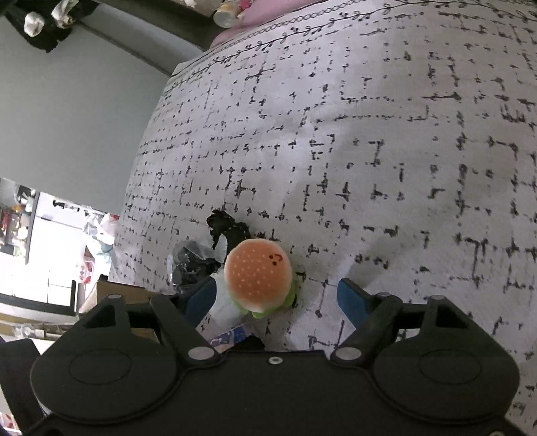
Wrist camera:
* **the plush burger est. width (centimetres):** 5
